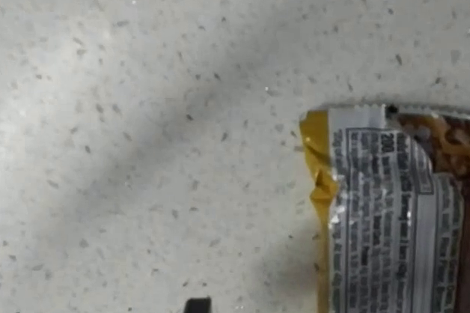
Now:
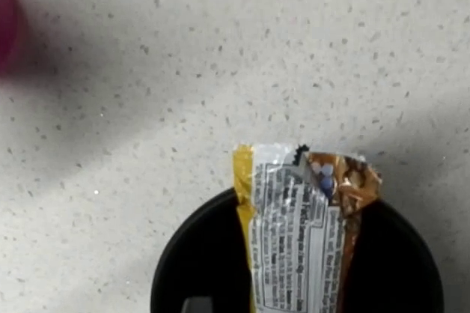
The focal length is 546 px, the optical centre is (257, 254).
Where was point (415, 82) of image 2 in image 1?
out of view
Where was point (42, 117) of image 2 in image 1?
out of view
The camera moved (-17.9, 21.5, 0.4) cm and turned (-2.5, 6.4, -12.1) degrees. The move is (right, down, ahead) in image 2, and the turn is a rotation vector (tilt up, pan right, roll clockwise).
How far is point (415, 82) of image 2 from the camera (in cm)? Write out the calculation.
Same point in image 1: out of view, so can't triangulate
Depth ≈ 24.7 cm
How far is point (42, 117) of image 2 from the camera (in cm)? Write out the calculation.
Same point in image 1: out of view, so can't triangulate
Depth ≈ 26.5 cm
